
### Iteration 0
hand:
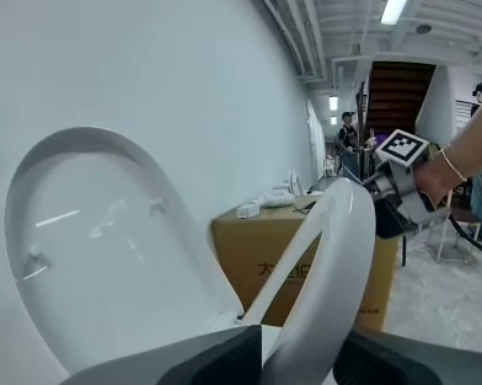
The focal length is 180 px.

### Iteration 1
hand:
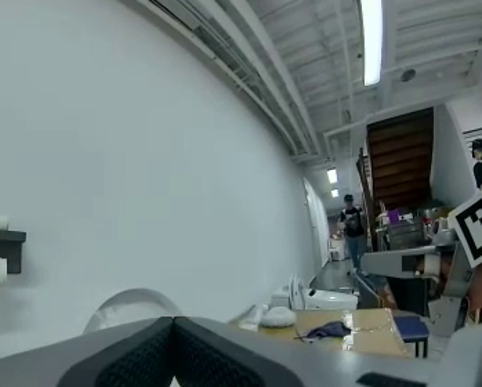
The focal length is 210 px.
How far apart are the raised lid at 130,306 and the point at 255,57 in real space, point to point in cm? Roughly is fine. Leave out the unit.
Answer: 189
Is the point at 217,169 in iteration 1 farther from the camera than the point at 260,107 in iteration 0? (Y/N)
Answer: N.
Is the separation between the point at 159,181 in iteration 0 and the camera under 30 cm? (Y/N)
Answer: N.
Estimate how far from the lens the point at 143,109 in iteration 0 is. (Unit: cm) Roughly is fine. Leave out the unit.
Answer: 63
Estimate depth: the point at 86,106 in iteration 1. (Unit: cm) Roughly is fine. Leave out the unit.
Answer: 56
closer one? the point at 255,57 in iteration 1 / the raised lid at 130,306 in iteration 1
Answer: raised lid at 130,306 in iteration 1
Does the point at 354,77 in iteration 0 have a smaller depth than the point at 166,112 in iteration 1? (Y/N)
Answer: N.
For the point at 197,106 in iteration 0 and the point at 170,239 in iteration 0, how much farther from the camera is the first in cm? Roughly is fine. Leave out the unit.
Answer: 45
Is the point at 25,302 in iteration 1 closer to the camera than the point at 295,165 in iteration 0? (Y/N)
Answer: Y.
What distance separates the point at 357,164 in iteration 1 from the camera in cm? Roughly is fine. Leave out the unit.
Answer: 479
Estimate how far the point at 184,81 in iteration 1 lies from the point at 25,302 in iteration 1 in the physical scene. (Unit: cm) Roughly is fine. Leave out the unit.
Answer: 137
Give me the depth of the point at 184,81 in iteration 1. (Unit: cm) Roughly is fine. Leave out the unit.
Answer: 122
